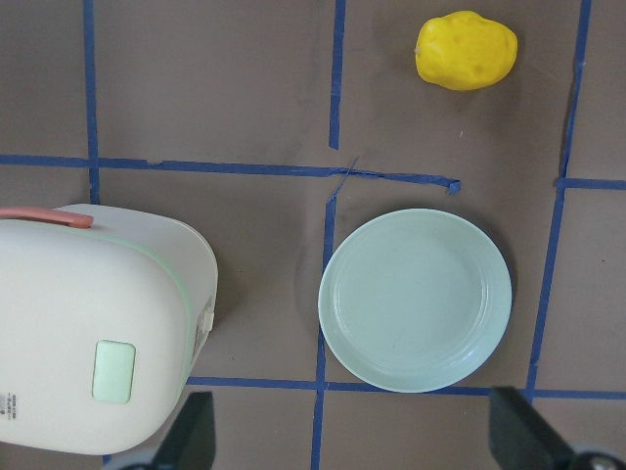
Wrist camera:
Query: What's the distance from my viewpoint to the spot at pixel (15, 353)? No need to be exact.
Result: 30 cm
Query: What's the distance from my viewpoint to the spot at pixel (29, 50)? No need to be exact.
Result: 44 cm
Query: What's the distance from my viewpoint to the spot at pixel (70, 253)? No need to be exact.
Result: 30 cm
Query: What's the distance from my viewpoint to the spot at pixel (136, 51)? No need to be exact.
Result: 44 cm
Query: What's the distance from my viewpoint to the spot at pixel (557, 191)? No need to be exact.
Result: 47 cm
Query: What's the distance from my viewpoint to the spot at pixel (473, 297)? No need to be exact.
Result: 48 cm
